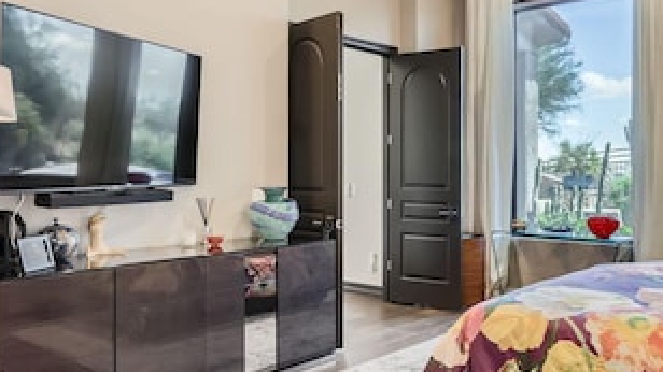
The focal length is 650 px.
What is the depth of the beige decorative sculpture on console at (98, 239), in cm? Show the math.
Opposite edges: (99, 210), (99, 267)
True size ≈ 30.4 cm
Size in the image = 267 − 210 = 57 px
Depth = focal length × true size ÷ size in the image = 650 × 30.4 ÷ 57 = 346.7 cm
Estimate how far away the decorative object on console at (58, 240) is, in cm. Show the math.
Opposite edges: (52, 220), (75, 266)
True size ≈ 24.7 cm
Size in the image = √((75 − 52)² + (266 − 220)²) = 51 px
Depth = focal length × true size ÷ size in the image = 650 × 24.7 ÷ 51 = 314.8 cm
